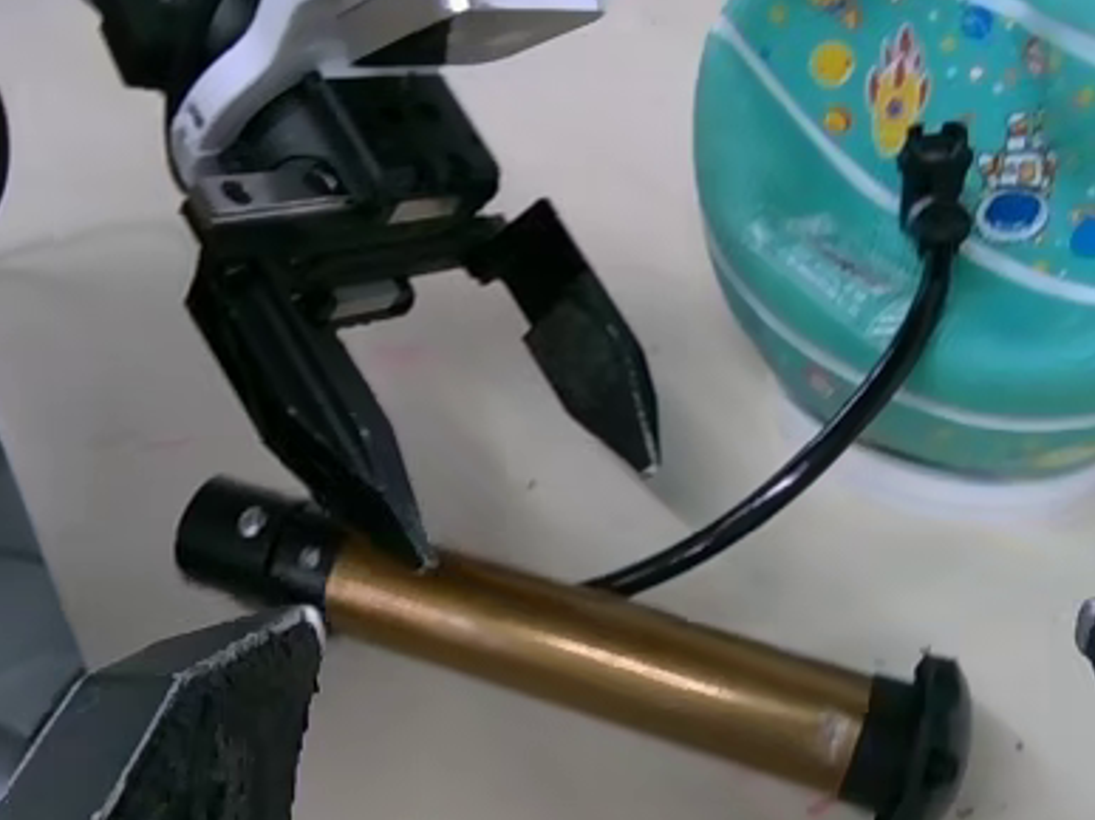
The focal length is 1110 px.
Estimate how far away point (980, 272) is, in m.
0.275
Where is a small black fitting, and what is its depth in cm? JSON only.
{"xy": [932, 159], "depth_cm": 27.8}
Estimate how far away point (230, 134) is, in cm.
24.1
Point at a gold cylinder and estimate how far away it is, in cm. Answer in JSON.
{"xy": [601, 654], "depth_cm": 25.0}
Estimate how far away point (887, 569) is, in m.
0.312
